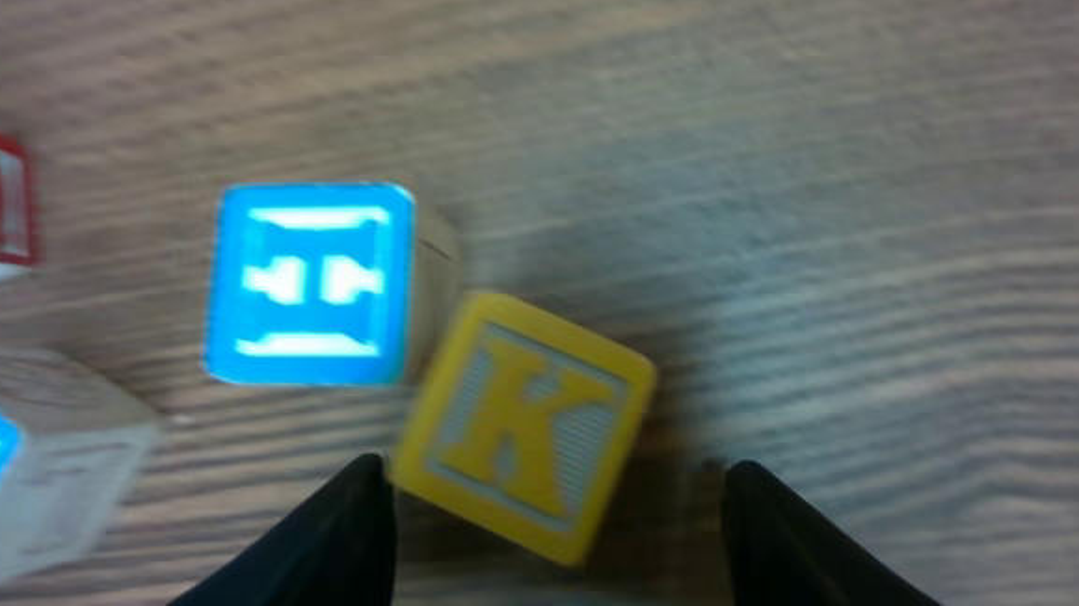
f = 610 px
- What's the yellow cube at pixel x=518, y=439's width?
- About 3.0 centimeters
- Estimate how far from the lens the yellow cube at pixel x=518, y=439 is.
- About 8.4 centimeters
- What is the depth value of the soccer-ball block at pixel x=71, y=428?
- About 9.9 centimeters
